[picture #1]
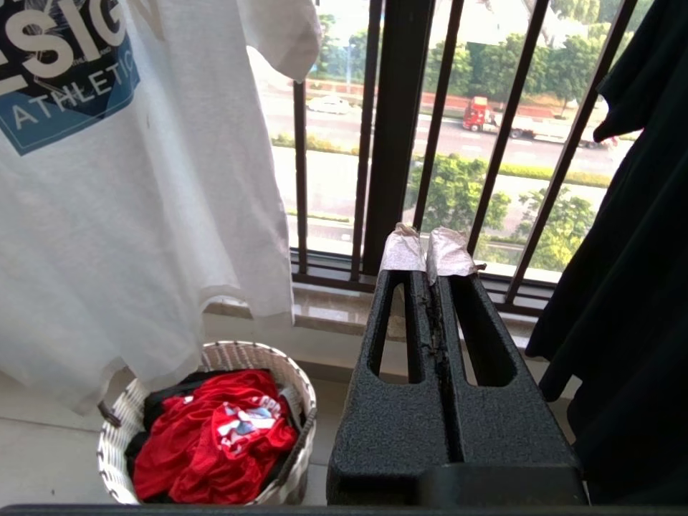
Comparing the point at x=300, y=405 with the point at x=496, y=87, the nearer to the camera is the point at x=496, y=87.
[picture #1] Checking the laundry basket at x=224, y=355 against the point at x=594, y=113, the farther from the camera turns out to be the laundry basket at x=224, y=355.
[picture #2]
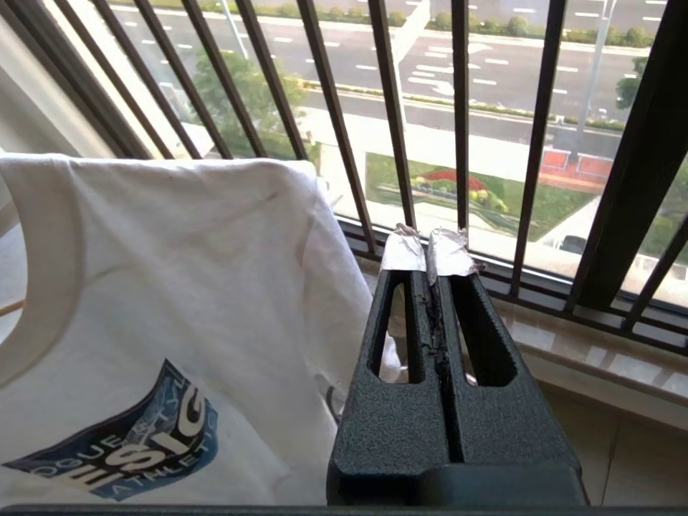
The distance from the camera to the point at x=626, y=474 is 1150 mm.
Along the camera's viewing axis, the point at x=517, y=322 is 1128 mm out.
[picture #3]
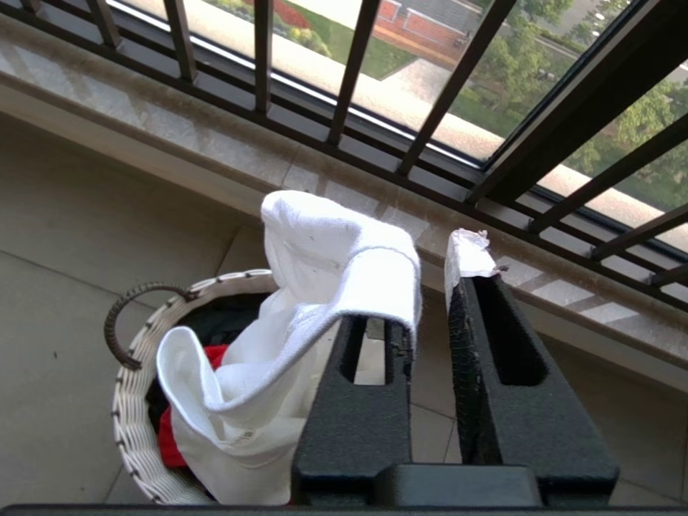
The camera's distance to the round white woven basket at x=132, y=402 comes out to 683 mm.
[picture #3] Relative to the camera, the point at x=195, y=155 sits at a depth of 866 mm.
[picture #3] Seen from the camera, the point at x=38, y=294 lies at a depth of 1020 mm.
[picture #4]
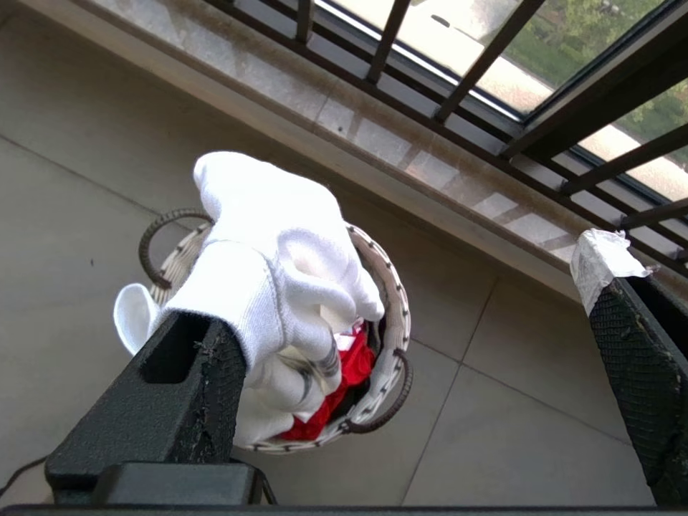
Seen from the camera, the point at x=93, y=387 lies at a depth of 1019 mm.
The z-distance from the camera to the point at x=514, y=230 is 873 mm.
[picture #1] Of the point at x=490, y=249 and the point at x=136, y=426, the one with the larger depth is the point at x=490, y=249.
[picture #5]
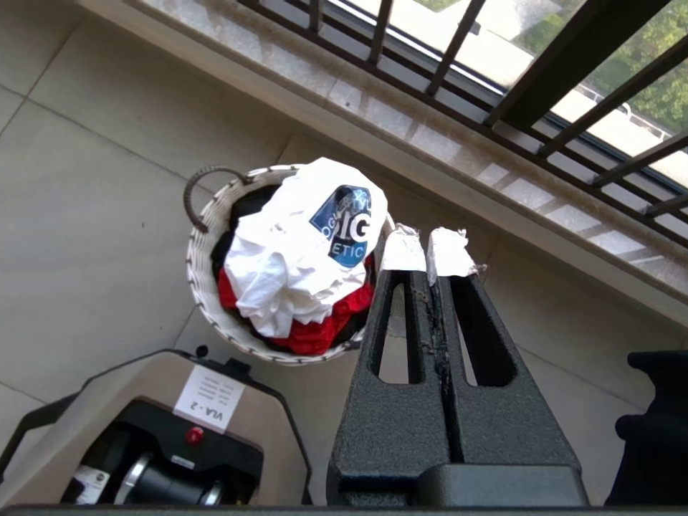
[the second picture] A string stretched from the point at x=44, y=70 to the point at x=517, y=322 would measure 1329 mm.
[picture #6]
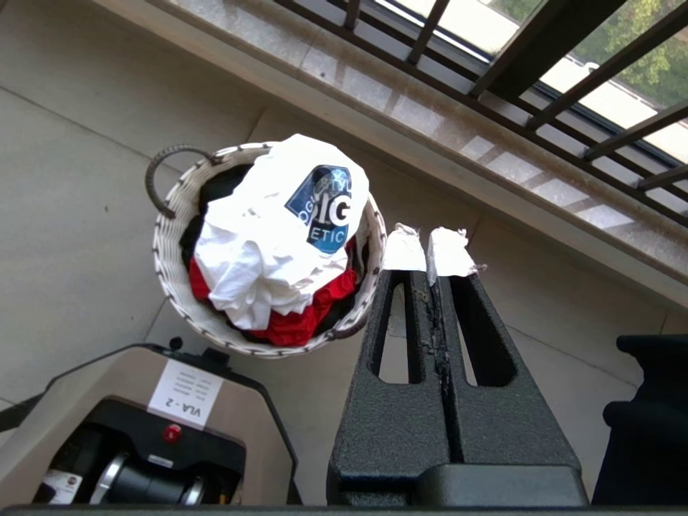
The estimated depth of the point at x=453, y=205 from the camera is 1236 mm.
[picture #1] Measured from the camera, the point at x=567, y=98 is 746 mm away.
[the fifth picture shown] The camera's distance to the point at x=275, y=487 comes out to 924 mm.
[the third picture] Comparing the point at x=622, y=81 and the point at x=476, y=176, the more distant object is the point at x=476, y=176.
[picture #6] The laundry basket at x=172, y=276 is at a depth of 828 mm.
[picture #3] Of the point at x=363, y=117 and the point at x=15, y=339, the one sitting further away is the point at x=15, y=339.
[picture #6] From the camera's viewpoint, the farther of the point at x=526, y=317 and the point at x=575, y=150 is the point at x=526, y=317.
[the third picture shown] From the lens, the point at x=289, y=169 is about 861 mm away.
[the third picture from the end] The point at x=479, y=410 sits 1115 mm from the camera.
